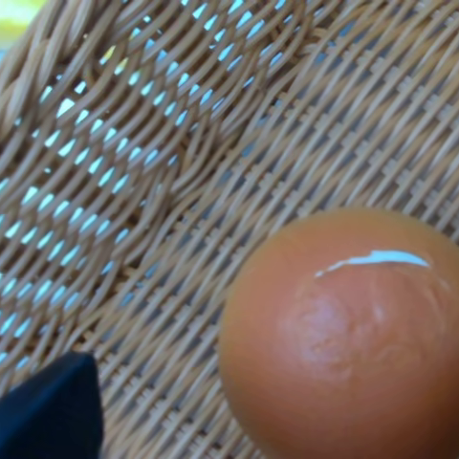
Prompt: In end-effector terms, how much left/right and up/down until the tool tip points at the round orange fruit at pixel (x=361, y=335)?
Response: Right by 0.8 centimetres and up by 1.3 centimetres.

Prompt: I want to know how far the round orange fruit at pixel (x=361, y=335) is from the camera.
Response: 11.1 centimetres.

